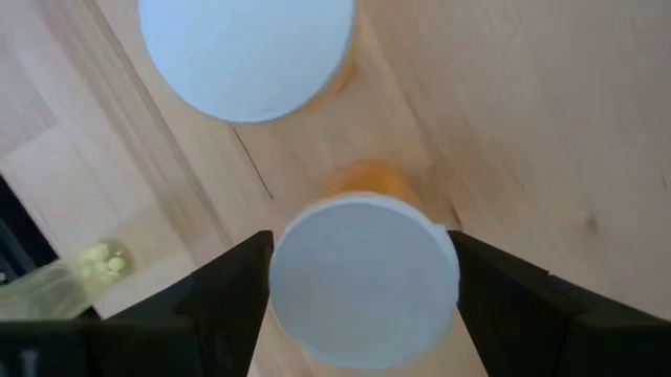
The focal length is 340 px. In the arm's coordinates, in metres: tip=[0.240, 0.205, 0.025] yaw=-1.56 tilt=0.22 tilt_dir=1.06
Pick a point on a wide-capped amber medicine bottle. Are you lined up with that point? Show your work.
Wide-capped amber medicine bottle: at (364, 283)
Going straight down, the gripper lands at: (368, 246)
Gap right in the picture ≈ 0.002 m
Gap up in the picture ≈ 0.005 m, after correcting for the viewing angle (in raw pixels, the point is below the landing spot)
Picture right, in the arm's axes = (cos(yaw), sin(yaw)) = (cos(-1.56), sin(-1.56)) = (0.011, -1.000)
Picture up, in the arm's axes = (-sin(yaw), cos(yaw)) = (1.000, 0.011)
Move = gap right · picture right + gap up · picture up = 0.002 · (0.011, -1.000) + 0.005 · (1.000, 0.011) = (0.005, -0.002) m
Target = tip + move = (0.240, 0.205) + (0.005, -0.002) = (0.245, 0.203) m
Distance to move = √(0.005² + (-0.002)²) = 0.005 m
Lined up (within 0.02 m)? 0.005 < 0.02, so yes
